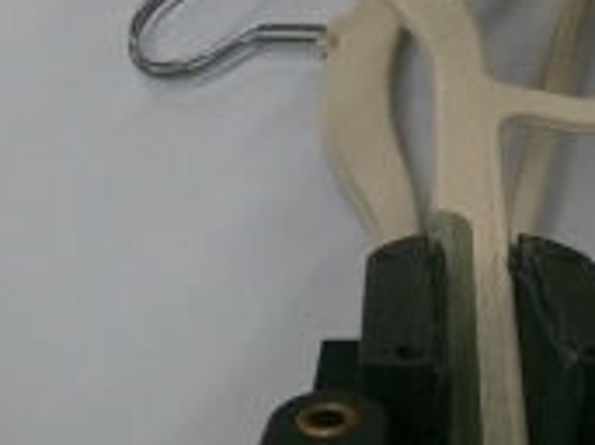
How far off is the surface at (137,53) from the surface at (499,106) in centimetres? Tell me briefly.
About 18.4 cm, straight-line.
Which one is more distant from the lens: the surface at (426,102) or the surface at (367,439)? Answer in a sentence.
The surface at (426,102) is more distant.
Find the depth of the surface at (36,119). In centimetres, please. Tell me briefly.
Maybe 27.5 cm.
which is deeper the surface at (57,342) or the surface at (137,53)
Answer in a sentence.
The surface at (137,53), it's more distant.
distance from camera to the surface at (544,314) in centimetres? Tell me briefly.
About 8.1 cm.
